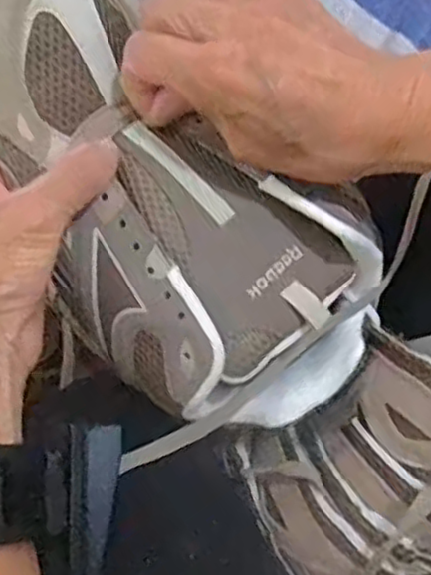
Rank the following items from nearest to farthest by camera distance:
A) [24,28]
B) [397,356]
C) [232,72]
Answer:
[232,72] → [24,28] → [397,356]

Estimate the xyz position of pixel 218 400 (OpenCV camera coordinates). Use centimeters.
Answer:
(0.1, 5.5, 34.1)

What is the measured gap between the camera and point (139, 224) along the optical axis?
304mm

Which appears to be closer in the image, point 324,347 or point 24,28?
point 24,28

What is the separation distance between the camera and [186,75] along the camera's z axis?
0.271 meters

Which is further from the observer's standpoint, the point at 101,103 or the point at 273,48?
the point at 101,103

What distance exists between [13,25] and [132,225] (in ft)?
0.327

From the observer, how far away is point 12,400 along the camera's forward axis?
0.896ft

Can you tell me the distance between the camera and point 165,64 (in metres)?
0.277

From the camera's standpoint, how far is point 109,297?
0.310 m

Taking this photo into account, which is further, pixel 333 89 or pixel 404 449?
pixel 404 449

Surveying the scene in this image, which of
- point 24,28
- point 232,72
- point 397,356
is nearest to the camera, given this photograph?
point 232,72

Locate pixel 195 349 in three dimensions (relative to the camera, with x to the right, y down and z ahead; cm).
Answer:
(-0.9, 2.7, 30.0)

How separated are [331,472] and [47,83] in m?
0.220

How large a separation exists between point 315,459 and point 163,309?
0.111 meters

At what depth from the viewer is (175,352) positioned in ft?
1.002

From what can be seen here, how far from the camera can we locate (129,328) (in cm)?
31.3

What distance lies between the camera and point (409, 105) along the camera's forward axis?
10.64 inches

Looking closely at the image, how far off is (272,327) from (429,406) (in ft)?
0.249

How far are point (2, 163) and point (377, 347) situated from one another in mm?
197

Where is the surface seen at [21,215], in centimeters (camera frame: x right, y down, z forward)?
(-7.6, -2.8, 27.4)

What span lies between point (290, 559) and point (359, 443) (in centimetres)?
6.9

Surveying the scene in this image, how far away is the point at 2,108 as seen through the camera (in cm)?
30.3
